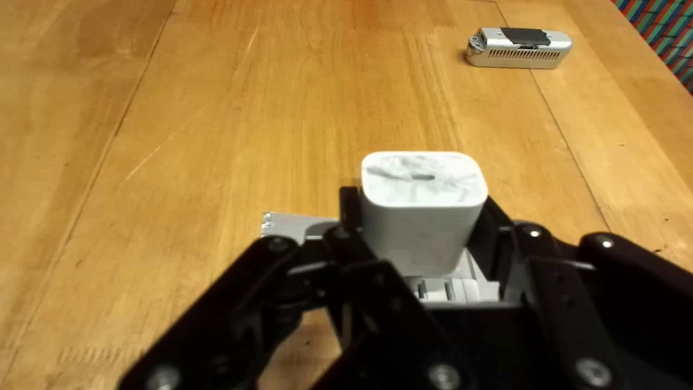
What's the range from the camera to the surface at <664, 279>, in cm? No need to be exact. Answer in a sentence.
Looking through the camera, the surface at <664, 279> is about 11cm away.

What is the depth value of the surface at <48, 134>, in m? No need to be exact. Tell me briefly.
The surface at <48, 134> lies at roughly 0.24m from the camera.

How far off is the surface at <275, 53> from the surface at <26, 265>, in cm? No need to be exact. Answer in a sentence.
Between the surface at <26, 265> and the surface at <275, 53>, the distance is 22cm.

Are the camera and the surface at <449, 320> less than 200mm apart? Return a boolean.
True

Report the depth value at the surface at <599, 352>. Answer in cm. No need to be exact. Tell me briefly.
The depth of the surface at <599, 352> is 8cm.

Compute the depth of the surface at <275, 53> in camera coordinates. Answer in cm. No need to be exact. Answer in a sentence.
From the viewpoint of this photo, the surface at <275, 53> is 32cm away.

